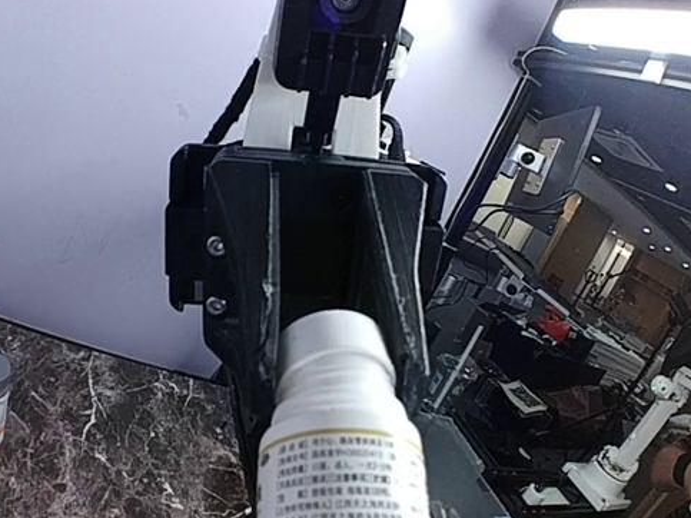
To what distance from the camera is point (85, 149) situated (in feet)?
2.142

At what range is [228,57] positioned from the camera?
669mm

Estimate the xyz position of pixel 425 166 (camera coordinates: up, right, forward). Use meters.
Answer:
(0.036, 0.031, 0.185)

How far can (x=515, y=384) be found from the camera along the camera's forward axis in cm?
336.4

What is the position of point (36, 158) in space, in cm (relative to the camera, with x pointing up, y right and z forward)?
(15.6, -46.7, 63.1)

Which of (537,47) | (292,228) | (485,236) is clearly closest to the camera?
(292,228)

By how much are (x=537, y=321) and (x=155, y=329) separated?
12.058 ft

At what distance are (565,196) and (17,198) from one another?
0.847 metres

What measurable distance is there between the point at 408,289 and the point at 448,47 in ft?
2.459

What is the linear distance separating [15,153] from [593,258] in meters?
4.782

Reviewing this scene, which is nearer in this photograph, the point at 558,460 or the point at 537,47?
the point at 537,47

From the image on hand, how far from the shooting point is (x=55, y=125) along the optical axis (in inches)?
24.57

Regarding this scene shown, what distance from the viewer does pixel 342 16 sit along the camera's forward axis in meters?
0.129

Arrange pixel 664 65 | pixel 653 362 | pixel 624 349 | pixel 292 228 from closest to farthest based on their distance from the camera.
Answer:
pixel 292 228 → pixel 664 65 → pixel 653 362 → pixel 624 349

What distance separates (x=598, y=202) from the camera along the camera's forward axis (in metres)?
4.490

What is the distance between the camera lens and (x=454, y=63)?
2.533 ft

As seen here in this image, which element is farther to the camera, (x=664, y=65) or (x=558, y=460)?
(x=558, y=460)

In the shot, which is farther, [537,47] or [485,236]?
[485,236]

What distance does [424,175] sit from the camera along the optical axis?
183 mm

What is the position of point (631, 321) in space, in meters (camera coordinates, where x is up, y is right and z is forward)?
(-0.582, 2.757, 4.151)

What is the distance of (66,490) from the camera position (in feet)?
1.442

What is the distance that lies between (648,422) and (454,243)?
0.624 metres

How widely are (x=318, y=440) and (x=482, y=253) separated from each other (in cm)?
90.0
